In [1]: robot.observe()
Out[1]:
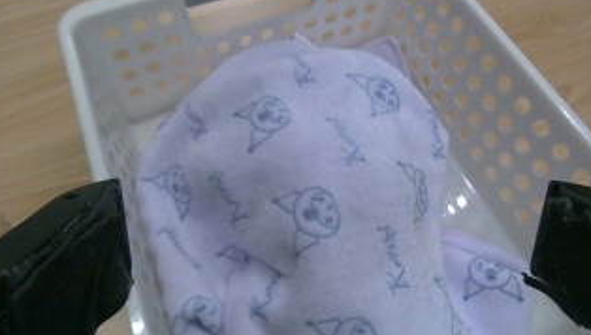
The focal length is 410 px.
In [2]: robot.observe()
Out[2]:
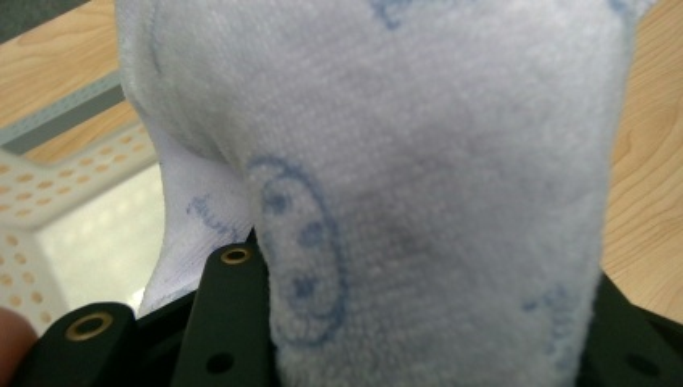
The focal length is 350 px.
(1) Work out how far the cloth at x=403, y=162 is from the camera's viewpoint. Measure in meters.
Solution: The cloth at x=403, y=162 sits about 0.048 meters away.
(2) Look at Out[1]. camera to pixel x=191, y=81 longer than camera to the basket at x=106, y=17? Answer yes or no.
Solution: yes
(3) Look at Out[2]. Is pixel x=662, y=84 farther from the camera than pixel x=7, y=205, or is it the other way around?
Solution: Pixel x=662, y=84 is further away.
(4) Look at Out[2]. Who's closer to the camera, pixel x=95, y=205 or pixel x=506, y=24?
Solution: Pixel x=506, y=24.
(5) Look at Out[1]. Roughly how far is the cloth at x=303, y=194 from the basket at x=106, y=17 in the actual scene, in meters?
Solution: roughly 0.141 meters
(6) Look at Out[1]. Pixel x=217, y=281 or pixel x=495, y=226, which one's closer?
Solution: Pixel x=217, y=281 is closest.
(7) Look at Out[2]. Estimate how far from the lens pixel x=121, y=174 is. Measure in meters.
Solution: 0.267 meters from the camera.
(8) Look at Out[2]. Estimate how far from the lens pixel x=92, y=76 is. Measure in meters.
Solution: Close to 0.284 meters.
